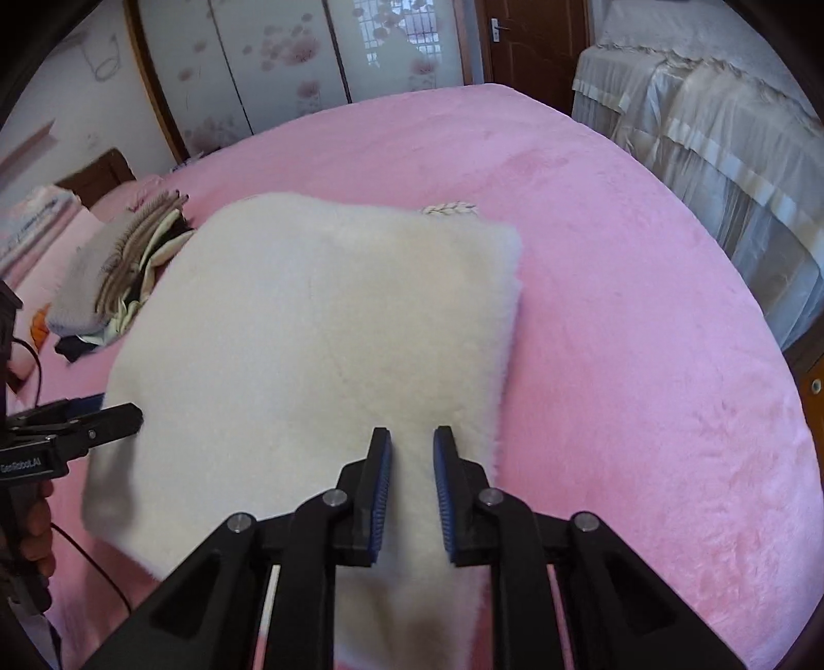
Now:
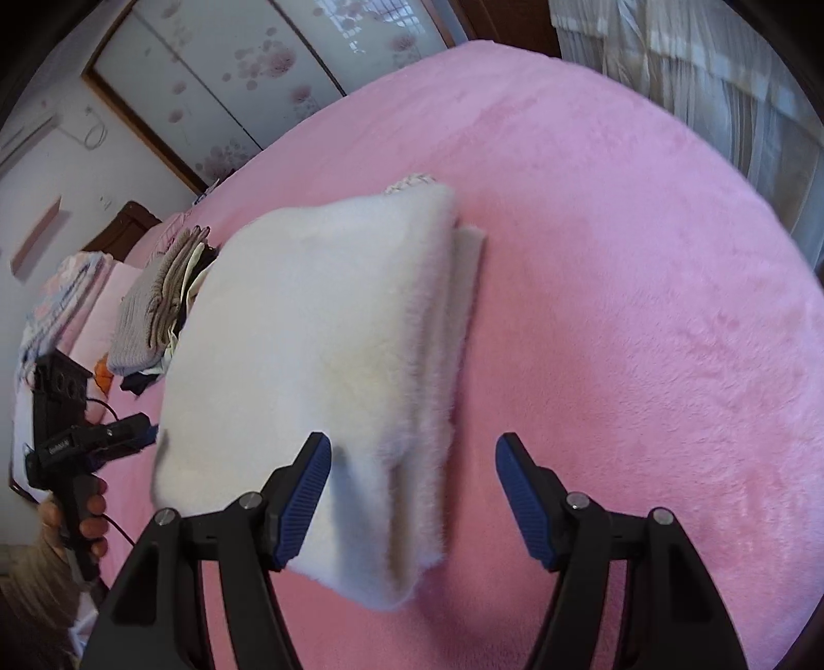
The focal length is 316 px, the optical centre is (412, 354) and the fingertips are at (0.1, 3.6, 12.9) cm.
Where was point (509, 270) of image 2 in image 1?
[549, 330]
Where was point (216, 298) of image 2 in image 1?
[195, 276]
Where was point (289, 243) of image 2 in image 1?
[296, 234]
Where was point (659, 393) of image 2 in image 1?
[678, 468]
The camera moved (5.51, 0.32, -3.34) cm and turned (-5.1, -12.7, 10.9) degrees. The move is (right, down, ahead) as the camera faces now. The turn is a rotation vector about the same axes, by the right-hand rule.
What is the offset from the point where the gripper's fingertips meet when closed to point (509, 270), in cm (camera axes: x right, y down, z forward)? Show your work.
Match in image 1: (549, 330)
Lens distortion: small
Without the rotation = (549, 330) rotated by (5.1, 12.7, -10.9) degrees = (634, 259)
Parallax in x = 634 - 509 = 125 px
Pixels from centre = 634 - 412 = 222 px
Depth = (focal length · move right - pixels from centre · move ahead) / parallax = (316 · 5.51 - 222 · (-3.34)) / 125 = (1741.16 - (-741.48)) / 125 = 2482.64 / 125 = 19.9 cm
Right of the camera ≈ 6.4 cm
Down from the camera ≈ -5.6 cm
From the fingertips = (right, down, depth) - fingertips = (6.4, -5.6, 19.9) - (0.1, 3.6, 12.9) = (6.3, -9.2, 7.0) cm
Would the fingertips close on that exact spot? no
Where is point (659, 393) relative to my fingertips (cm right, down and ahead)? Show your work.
Match in image 1: (678, 468)
Lens distortion: too large to triangulate
Depth by eye ≈ 12.1 cm
Right of the camera ≈ 12.3 cm
Down from the camera ≈ 1.9 cm
From the fingertips = (right, down, depth) - fingertips = (12.3, 1.9, 12.1) - (0.1, 3.6, 12.9) = (12.2, -1.7, -0.8) cm
Would the fingertips close on that exact spot? no
